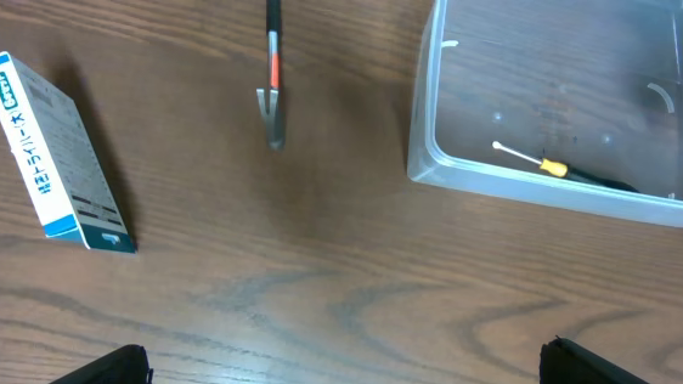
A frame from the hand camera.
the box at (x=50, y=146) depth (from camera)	10.5 inches
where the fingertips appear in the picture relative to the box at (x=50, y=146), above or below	Below
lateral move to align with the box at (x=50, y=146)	Left: 7.9 inches
